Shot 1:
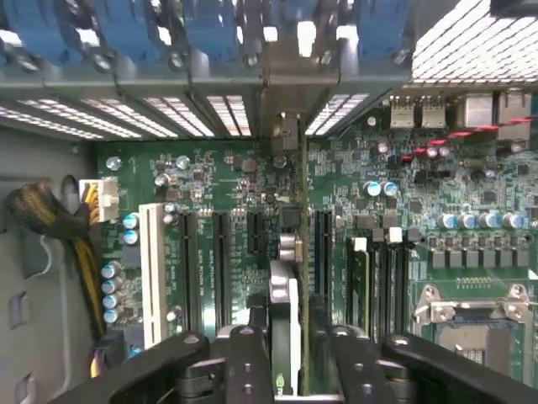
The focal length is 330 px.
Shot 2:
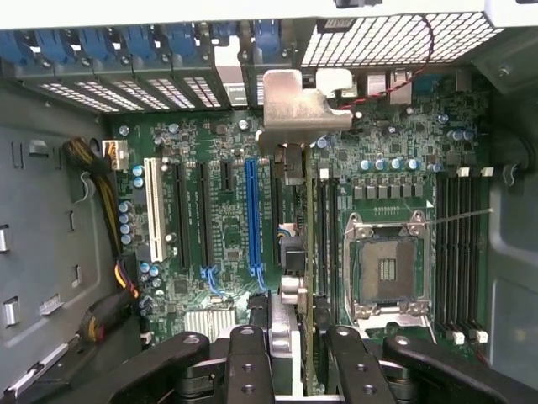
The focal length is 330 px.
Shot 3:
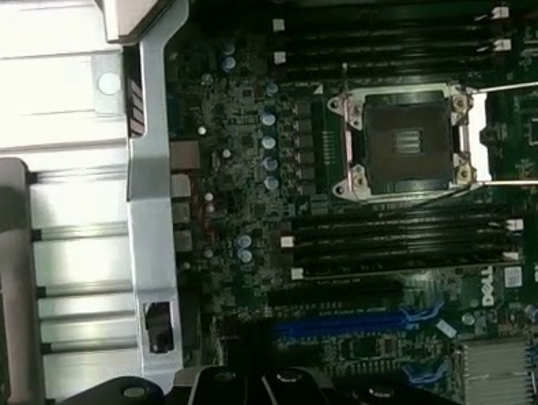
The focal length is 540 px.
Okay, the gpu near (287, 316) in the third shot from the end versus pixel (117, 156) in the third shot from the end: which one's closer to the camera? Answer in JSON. {"answer": "gpu near (287, 316) in the third shot from the end"}
